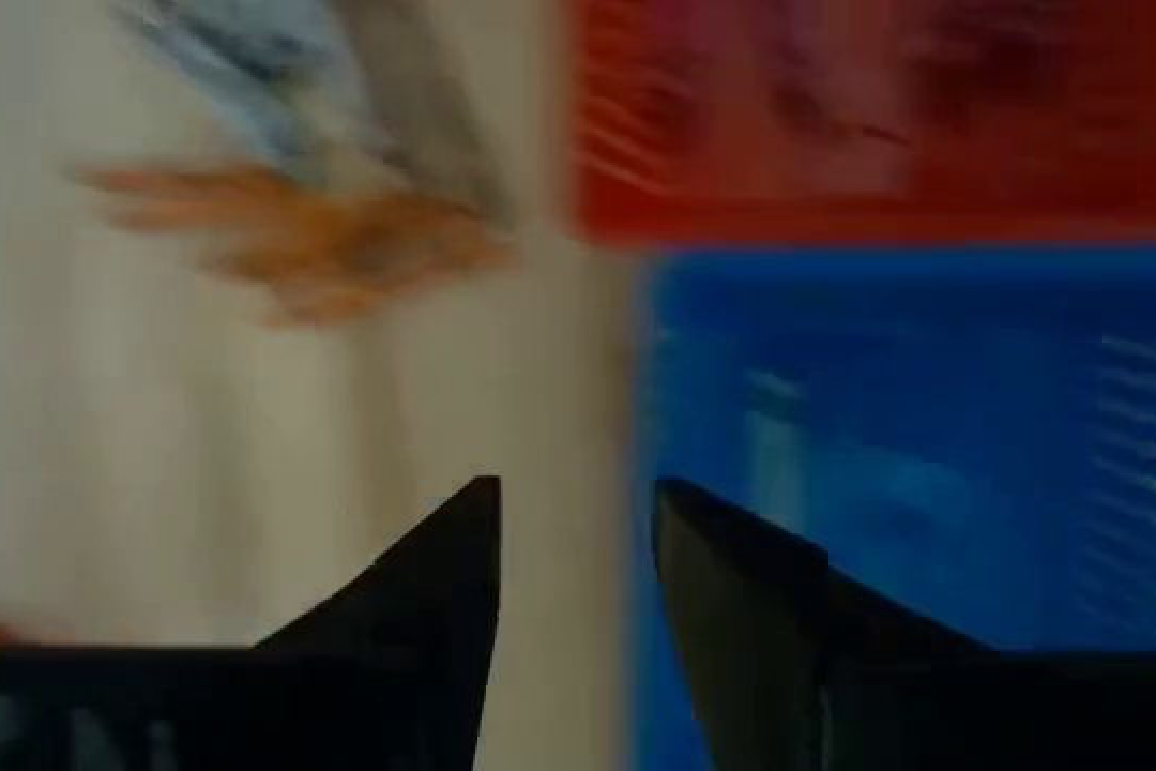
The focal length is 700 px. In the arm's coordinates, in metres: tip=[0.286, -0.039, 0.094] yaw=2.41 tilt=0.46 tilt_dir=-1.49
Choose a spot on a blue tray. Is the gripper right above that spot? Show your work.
Blue tray: pixel (932, 403)
Going straight down, the gripper lands at: (677, 443)
Offset right in the picture ~ 0.066 m
Offset up in the picture ~ 0.012 m
Picture right, in the arm's axes = (cos(yaw), sin(yaw)) = (cos(2.41), sin(2.41)) = (-0.744, 0.668)
Picture up, in the arm's axes = (-sin(yaw), cos(yaw)) = (-0.668, -0.744)
Move = offset right * picture right + offset up * picture up = 0.066 * (-0.744, 0.668) + 0.012 * (-0.668, -0.744) = (-0.057, 0.035) m
Target = tip + move = (0.286, -0.039) + (-0.057, 0.035) = (0.229, -0.004) m
Length of the move = sqrt((-0.057)**2 + 0.035**2) = 0.067 m
Lined up (within 0.02 m)? 0.067 >= 0.02, so no
